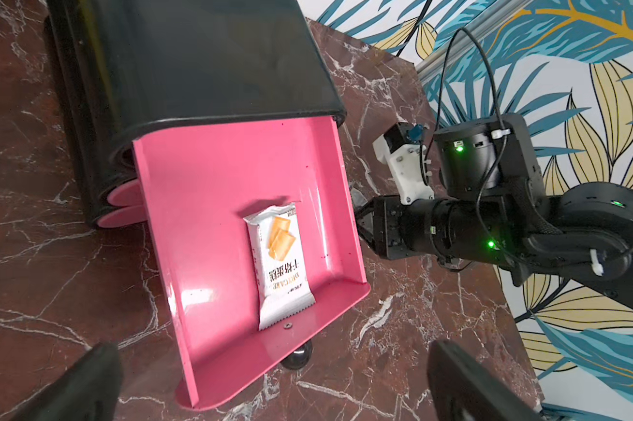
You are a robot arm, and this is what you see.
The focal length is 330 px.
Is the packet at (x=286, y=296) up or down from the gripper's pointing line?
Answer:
down
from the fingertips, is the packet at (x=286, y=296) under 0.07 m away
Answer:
no
